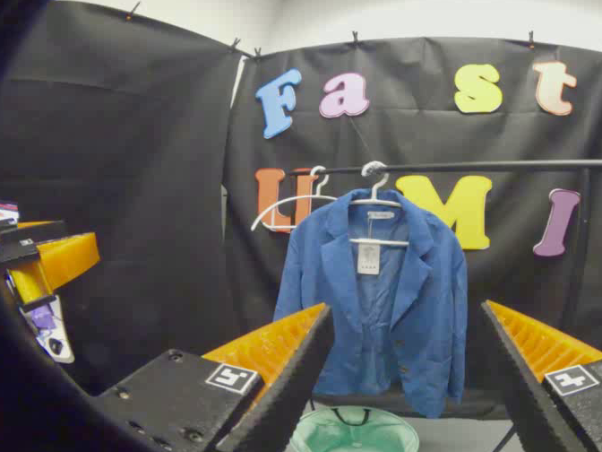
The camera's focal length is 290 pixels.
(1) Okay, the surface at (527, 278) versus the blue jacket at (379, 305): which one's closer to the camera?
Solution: Pretty sure it's the blue jacket at (379, 305).
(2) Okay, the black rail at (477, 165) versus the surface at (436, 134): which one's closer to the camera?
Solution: Pretty sure it's the black rail at (477, 165).
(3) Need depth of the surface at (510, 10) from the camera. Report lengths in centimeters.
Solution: It's roughly 87.7 centimeters from the lens.
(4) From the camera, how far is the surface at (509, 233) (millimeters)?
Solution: The depth is 833 millimeters.
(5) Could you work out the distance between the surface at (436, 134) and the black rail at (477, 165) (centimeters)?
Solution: Straight line: 66.4 centimeters.
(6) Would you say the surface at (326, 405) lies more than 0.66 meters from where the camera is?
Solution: Yes.
